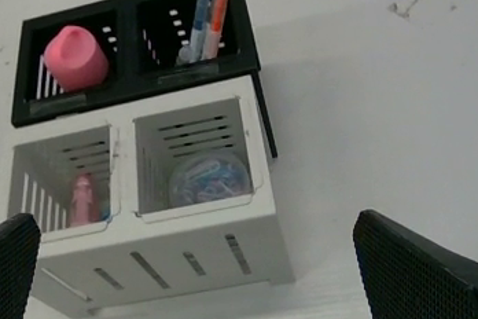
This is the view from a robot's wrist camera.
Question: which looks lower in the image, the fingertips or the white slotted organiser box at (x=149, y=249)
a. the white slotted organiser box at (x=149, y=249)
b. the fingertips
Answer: a

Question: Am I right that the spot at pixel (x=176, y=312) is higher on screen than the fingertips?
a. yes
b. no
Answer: b

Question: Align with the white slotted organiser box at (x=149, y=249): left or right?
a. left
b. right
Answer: a

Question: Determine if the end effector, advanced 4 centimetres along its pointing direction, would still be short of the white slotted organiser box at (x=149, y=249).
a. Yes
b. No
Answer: a

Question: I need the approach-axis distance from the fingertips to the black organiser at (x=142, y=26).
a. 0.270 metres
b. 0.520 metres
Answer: a

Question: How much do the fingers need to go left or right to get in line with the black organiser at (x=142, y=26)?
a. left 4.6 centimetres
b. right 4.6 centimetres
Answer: a

